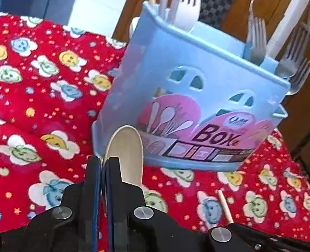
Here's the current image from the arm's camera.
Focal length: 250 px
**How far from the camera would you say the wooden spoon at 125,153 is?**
Roughly 0.129 m.

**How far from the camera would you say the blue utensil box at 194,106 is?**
Roughly 0.196 m.

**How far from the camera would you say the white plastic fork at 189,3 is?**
Roughly 0.202 m.

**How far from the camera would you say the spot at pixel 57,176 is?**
Roughly 0.178 m.

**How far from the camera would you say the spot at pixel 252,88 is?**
Roughly 0.198 m.

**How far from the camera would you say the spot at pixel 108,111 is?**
Roughly 0.224 m.

